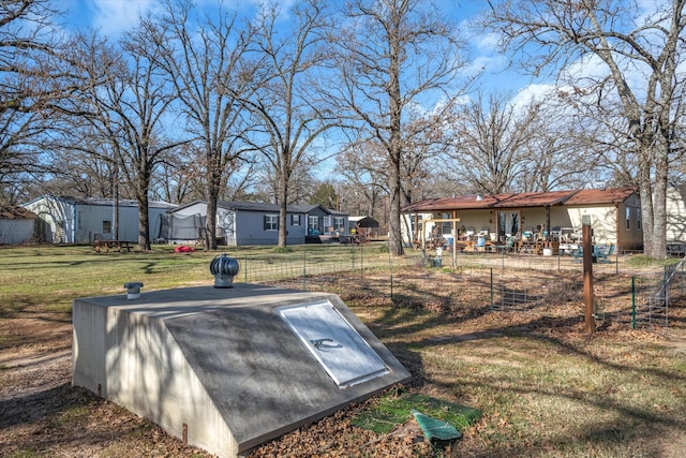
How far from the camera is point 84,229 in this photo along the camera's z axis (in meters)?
36.2

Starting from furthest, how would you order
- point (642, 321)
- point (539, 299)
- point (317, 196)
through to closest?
1. point (317, 196)
2. point (539, 299)
3. point (642, 321)

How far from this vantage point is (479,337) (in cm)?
723

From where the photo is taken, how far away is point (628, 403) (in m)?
4.36

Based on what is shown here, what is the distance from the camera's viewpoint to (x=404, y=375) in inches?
190

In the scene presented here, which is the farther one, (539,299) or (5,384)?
(539,299)

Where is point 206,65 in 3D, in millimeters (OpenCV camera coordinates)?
(-8177, -9748, 27953)

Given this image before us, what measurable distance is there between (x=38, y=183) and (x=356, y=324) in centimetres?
2061

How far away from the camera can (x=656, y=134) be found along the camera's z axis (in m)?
14.4

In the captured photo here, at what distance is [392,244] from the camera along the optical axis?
2134 centimetres

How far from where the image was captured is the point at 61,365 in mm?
5902

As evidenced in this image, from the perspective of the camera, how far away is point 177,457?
3.40 metres

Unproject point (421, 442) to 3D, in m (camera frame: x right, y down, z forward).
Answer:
(0.58, 1.58, 3.45)

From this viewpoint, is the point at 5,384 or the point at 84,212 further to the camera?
the point at 84,212

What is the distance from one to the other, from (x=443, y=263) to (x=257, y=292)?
493 inches

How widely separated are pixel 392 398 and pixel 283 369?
1123 millimetres

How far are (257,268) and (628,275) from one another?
11.0 meters

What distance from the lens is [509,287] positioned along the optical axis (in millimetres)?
11164

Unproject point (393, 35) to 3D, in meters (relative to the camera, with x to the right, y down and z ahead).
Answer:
(2.19, -8.30, 20.09)

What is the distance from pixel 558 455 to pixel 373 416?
1420mm

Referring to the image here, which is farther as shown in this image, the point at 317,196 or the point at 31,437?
the point at 317,196

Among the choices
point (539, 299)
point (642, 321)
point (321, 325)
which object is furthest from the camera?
point (539, 299)

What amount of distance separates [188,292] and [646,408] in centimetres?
499
